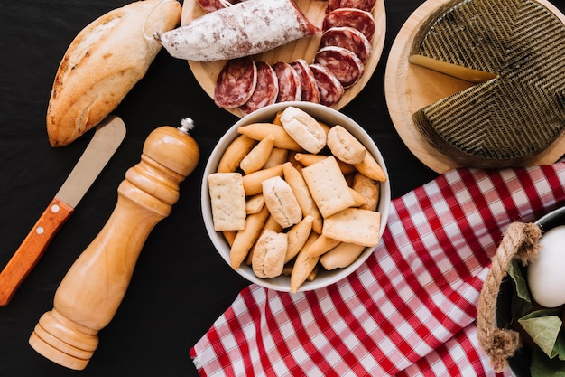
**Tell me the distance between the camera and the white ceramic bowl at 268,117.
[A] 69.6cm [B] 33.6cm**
A

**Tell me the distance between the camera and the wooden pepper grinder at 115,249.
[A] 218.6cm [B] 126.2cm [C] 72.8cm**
C

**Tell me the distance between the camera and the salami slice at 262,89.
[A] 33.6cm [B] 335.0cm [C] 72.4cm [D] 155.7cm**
C

